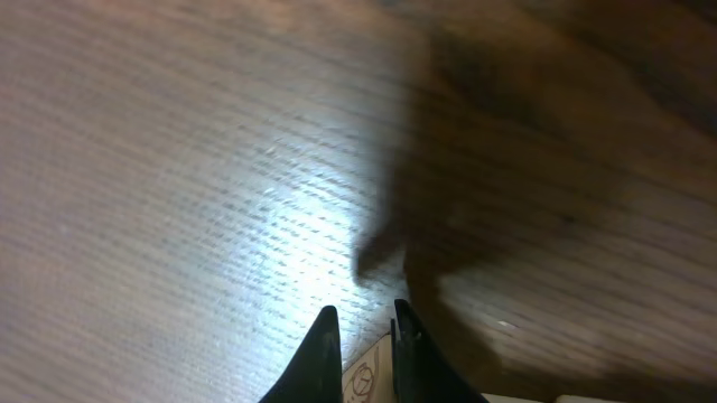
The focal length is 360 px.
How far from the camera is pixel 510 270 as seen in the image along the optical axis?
3.87 inches

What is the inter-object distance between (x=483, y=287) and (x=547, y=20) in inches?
2.67

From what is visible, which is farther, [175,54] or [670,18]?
[175,54]

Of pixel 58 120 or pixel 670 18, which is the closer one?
pixel 670 18

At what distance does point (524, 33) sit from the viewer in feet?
0.262

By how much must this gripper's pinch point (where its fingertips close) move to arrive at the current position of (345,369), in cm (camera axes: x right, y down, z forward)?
(-0.3, 2.0, 2.3)

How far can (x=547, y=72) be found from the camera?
0.082 m

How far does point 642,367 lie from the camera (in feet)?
0.331

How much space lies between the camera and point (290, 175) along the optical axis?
10.1 cm

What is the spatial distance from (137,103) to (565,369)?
145 mm

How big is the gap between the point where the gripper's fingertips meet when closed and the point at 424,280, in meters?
0.025

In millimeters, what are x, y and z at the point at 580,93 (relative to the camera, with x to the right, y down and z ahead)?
(51, -24, 82)

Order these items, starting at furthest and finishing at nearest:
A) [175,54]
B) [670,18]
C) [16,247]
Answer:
1. [16,247]
2. [175,54]
3. [670,18]

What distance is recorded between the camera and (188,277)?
0.118m

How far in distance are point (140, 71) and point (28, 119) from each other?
0.143 ft

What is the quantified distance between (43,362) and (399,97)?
0.174 meters

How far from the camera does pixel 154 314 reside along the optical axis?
0.126 metres

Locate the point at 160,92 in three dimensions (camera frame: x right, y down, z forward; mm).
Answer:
(-53, -30, 99)

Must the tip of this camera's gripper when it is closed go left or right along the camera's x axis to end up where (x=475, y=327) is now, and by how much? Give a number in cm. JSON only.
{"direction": "right", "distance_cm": 3.5}

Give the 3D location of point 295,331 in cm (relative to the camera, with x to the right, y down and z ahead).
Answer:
(-1.9, 4.3, 11.8)

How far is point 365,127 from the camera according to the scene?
0.304 feet

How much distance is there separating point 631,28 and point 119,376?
19.5 cm

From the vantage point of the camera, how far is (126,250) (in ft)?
0.392

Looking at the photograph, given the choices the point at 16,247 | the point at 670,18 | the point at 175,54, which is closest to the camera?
the point at 670,18

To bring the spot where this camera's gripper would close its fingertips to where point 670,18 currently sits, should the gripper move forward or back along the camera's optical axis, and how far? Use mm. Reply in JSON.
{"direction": "back", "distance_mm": 20}

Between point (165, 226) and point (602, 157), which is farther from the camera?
point (165, 226)

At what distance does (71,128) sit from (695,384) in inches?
7.61
